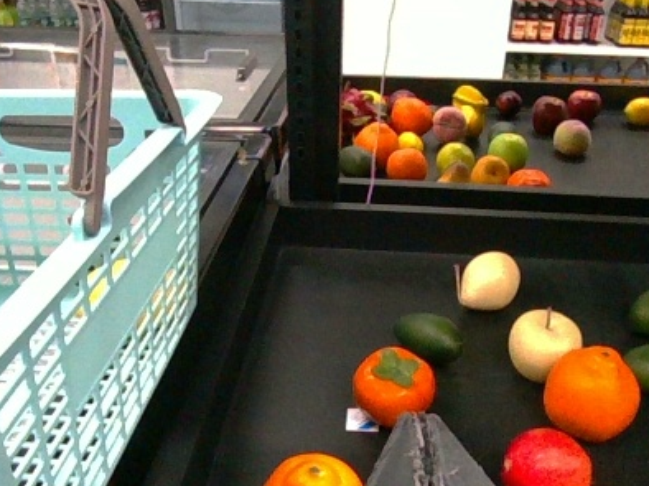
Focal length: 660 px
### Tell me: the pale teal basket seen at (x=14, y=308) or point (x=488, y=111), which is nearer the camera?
the pale teal basket seen at (x=14, y=308)

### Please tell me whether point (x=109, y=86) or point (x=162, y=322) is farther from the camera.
point (x=162, y=322)

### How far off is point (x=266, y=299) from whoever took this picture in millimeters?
913 mm

